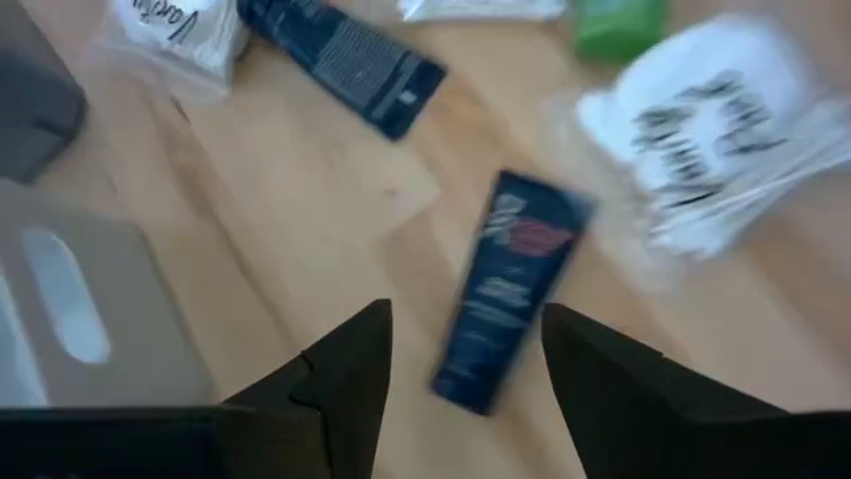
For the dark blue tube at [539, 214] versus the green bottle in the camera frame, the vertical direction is down.
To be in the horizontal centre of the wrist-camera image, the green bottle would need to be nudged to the left.
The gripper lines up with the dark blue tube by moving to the right.
